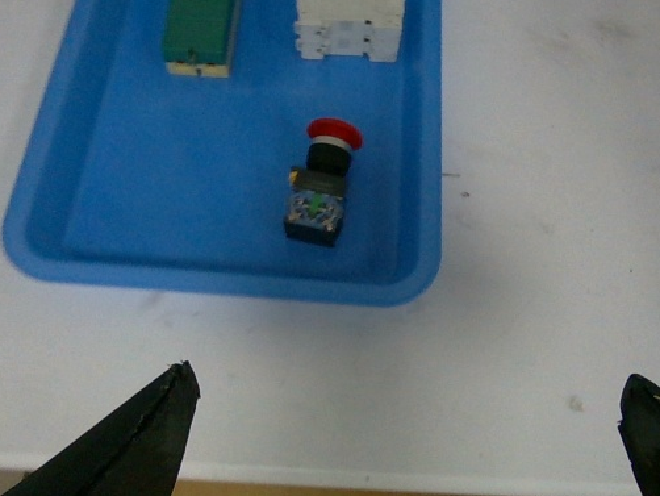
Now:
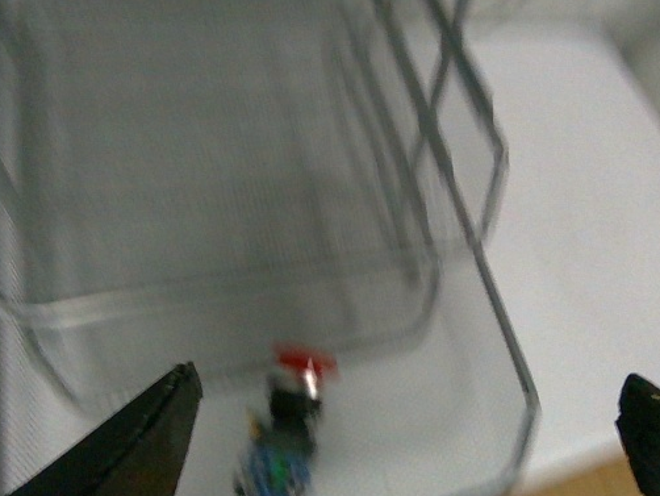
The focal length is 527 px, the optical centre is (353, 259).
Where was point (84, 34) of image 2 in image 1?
out of view
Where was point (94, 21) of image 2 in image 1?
out of view
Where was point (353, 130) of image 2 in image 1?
out of view
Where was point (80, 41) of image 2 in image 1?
out of view
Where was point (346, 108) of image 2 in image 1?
out of view
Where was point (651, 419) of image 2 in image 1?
on the gripper
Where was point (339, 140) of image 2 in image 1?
out of view
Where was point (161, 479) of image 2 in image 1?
on the gripper
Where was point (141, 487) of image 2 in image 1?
on the gripper
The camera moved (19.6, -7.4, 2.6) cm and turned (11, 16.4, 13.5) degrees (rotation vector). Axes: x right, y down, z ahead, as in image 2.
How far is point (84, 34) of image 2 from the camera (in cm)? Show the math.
Match in image 1: out of view, so can't triangulate
Depth ≈ 42.7 cm
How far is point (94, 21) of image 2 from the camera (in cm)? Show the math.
Match in image 1: out of view, so can't triangulate
Depth ≈ 42.2 cm
